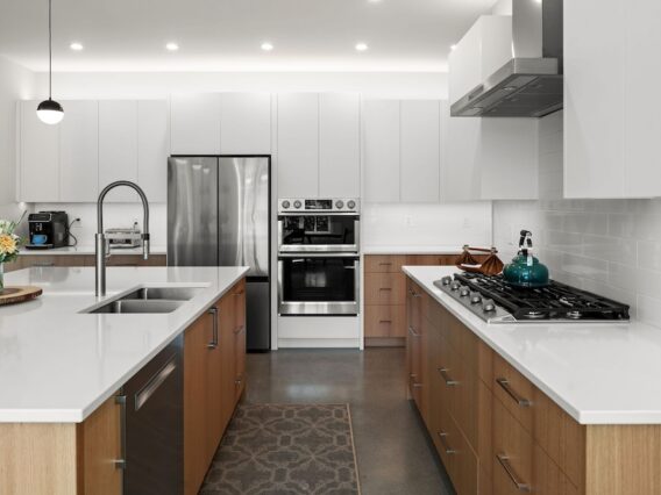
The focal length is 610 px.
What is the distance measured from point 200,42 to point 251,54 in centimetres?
56

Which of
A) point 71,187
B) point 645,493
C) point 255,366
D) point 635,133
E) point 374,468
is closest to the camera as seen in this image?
point 645,493

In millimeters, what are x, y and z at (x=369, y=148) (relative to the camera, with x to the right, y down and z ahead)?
(384, -980, 6036)

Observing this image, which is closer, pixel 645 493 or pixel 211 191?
pixel 645 493

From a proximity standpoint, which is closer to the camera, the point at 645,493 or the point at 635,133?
the point at 645,493

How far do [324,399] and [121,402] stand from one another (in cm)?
272

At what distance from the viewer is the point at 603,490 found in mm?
1296

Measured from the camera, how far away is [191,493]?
2.46 metres

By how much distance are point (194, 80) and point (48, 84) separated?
152 cm

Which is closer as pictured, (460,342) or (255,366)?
(460,342)

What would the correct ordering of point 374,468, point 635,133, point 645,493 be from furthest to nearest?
point 374,468 → point 635,133 → point 645,493

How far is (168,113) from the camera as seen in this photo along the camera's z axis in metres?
5.75

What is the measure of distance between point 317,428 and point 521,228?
1.71 metres

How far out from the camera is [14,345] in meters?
1.85

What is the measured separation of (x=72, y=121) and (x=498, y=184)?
175 inches

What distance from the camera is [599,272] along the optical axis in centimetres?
264

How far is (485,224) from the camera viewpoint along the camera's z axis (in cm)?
639

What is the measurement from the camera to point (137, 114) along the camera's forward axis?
6.02m

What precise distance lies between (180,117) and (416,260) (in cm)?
258

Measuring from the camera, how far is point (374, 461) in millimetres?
3176

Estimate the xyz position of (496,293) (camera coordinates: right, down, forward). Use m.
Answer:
(0.72, 0.20, 2.67)

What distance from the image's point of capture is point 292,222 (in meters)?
5.71

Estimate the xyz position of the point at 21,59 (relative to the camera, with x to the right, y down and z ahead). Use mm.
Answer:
(-3045, -1852, 6029)
